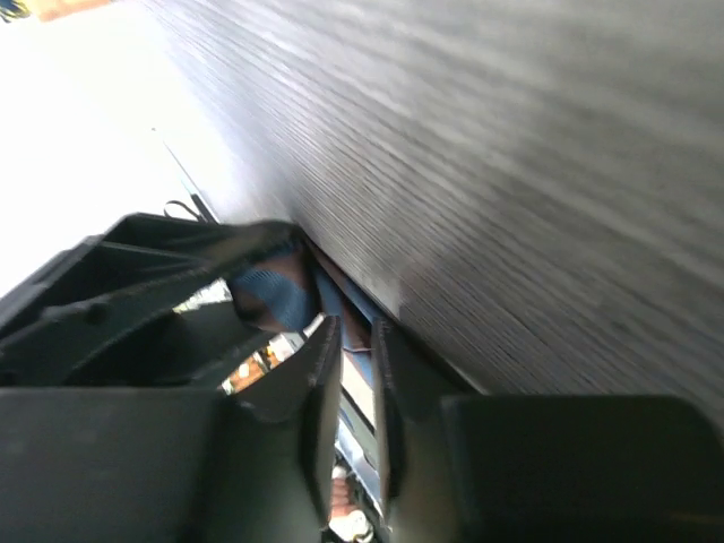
The depth of the spot at (437, 29) is 6.4 centimeters.
Seen from the camera, of the spot at (83, 162) and the spot at (345, 147) the further one is the spot at (83, 162).
The distance separating the spot at (290, 363) and the spot at (0, 207) is roughly 87.4 centimeters.
The distance from the spot at (118, 78) to the spot at (148, 353) is 66.6 centimeters.
A string stretched from the spot at (83, 162) to the spot at (437, 29) would measure 85.3 centimeters.
